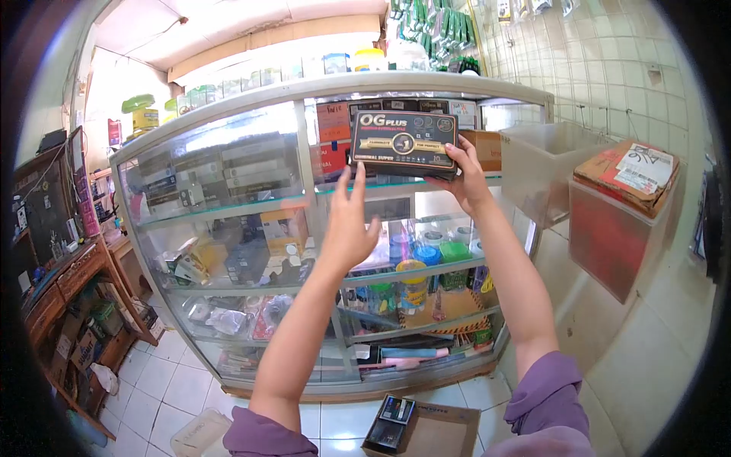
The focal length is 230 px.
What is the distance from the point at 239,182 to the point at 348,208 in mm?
369

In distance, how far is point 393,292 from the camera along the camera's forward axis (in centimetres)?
72.6

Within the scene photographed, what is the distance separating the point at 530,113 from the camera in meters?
0.53

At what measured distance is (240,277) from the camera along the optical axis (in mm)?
548

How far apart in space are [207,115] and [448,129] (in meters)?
0.46

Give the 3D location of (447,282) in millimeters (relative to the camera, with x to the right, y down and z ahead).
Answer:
(274, 196, 761)

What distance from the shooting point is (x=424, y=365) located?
28.66 inches

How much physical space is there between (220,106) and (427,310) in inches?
38.32

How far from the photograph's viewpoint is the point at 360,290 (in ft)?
2.60

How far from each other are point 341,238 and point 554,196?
0.34 meters

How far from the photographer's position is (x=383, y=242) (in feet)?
2.66

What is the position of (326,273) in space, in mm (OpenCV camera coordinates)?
(-51, 58, 279)

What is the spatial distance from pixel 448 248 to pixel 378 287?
0.930 feet

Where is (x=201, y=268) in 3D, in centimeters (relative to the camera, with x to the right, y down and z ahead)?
(-49.9, 12.9, 56.0)

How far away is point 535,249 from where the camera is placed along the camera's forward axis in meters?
0.55

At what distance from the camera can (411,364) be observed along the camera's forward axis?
732 mm

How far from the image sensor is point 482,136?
1.615 feet
